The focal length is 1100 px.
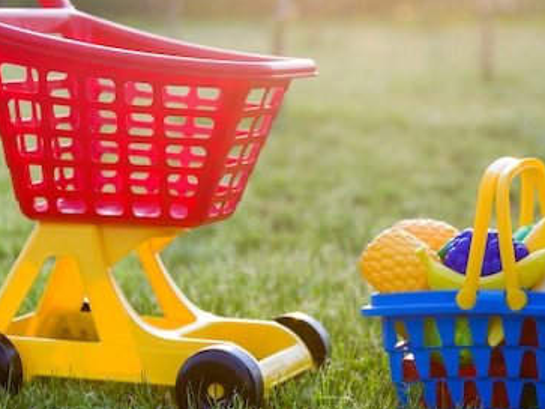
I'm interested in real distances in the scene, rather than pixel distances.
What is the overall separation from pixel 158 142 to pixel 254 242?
1.92 meters

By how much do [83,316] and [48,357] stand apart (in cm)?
29

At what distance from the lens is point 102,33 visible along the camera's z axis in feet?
9.94

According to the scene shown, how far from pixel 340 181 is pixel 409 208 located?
2.47 ft

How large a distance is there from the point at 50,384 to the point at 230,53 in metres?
0.95

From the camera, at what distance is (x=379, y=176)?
5.73m

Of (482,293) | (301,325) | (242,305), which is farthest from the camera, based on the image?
(242,305)

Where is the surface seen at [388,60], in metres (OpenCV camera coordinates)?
(1.33, -1.65, 12.58)

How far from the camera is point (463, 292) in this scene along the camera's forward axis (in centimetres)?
236

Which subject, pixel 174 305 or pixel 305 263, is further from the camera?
pixel 305 263

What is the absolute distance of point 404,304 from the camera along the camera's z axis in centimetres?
245

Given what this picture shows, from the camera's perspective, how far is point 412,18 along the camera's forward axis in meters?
19.4

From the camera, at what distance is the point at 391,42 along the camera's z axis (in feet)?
50.5

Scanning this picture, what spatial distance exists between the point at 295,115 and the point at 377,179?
2271mm

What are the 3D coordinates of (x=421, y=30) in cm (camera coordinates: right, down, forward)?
(242, -282, 1770)

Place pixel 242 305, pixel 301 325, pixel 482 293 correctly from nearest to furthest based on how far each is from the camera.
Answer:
pixel 482 293, pixel 301 325, pixel 242 305

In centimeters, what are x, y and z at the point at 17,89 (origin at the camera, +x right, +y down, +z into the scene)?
(-61, -27, 265)

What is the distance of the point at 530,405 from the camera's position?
8.22ft

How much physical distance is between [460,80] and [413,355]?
321 inches

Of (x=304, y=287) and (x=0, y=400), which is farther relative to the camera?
(x=304, y=287)

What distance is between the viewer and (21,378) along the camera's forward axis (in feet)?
8.71

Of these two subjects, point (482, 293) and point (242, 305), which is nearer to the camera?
point (482, 293)

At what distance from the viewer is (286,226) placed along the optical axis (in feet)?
15.5
